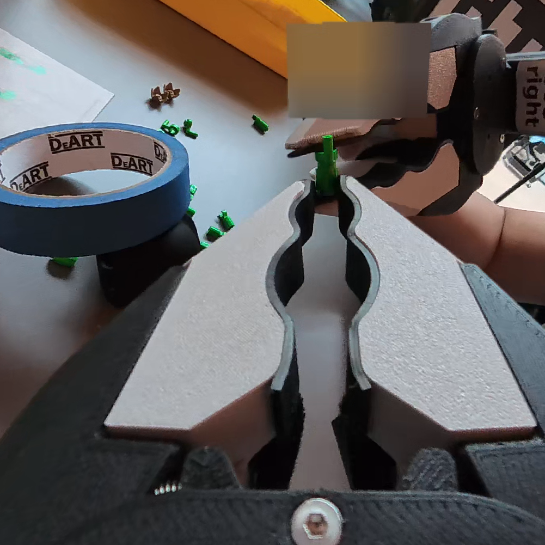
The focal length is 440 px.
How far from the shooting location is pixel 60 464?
68 millimetres

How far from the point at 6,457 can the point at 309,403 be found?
222 millimetres

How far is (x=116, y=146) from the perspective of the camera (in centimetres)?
26.1

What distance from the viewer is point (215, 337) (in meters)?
0.083

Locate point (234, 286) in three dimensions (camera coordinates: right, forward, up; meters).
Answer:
(-0.007, 0.093, -0.002)

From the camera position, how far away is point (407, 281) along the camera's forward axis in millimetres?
88

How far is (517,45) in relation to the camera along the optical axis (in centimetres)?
54.0

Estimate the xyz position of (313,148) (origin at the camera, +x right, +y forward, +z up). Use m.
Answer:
(0.015, 0.144, 0.043)

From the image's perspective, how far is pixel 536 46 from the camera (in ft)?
1.732

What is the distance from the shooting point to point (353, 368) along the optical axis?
7.5cm

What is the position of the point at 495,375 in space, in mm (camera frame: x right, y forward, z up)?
(37, 70, -16)

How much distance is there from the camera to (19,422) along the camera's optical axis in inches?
2.93

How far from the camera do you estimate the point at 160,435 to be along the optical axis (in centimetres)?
7.0
